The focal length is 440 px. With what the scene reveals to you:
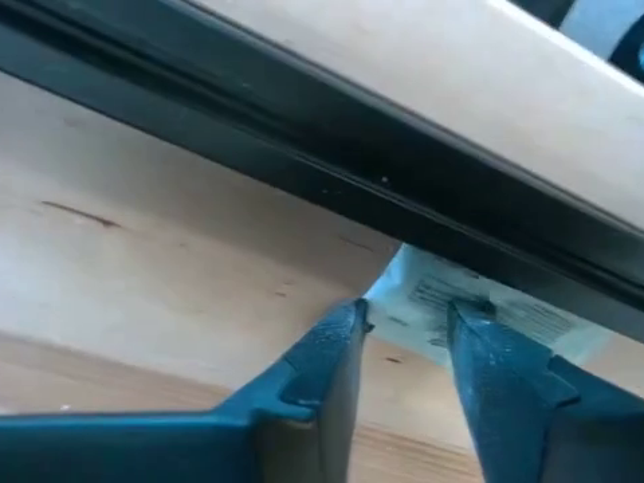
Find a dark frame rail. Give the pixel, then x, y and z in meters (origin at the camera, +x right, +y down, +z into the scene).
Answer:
[334, 161], at (0.002, -0.013, 0.071)

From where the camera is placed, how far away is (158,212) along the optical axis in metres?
0.092

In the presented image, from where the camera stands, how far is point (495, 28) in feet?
0.213

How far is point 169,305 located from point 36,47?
58 mm

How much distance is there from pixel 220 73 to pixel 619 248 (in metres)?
0.076

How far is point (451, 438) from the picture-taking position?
0.403ft

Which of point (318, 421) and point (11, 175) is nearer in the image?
point (318, 421)

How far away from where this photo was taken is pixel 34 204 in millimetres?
92

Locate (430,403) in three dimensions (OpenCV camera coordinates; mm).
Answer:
(30, 44, 116)

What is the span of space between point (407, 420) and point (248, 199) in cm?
7.6

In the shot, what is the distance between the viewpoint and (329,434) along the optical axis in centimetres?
6.5

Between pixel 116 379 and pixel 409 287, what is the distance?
3.05 inches

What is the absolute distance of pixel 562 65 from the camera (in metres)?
0.067

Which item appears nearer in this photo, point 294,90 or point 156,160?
point 294,90

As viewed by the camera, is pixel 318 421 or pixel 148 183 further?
pixel 148 183

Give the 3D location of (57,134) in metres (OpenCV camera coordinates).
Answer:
(-0.049, -0.020, 0.086)

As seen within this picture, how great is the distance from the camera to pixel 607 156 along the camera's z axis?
70 millimetres

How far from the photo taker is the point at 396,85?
6.8 centimetres
